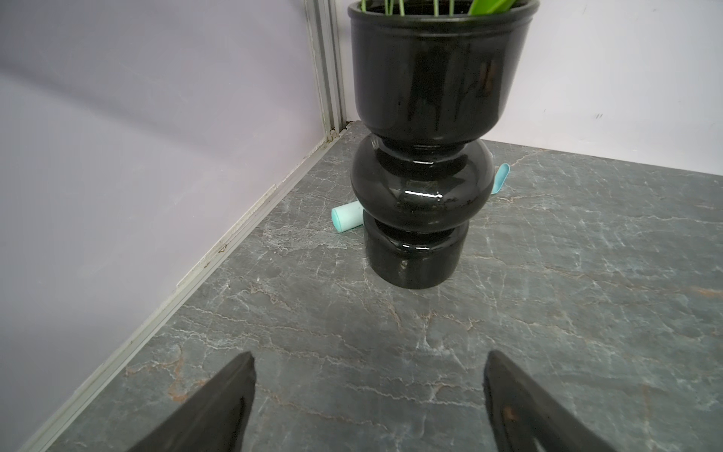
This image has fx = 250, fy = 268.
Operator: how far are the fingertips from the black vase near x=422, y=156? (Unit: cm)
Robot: The gap is 11.5 cm.
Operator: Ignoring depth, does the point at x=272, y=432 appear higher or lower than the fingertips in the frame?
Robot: In the frame, the point at x=272, y=432 appears lower than the fingertips.
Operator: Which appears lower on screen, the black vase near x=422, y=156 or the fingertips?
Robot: In the shot, the fingertips appear lower than the black vase near x=422, y=156.
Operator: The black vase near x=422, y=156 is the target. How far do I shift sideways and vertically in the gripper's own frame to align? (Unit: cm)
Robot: It's 3.6 cm right and 5.1 cm up in the gripper's frame.
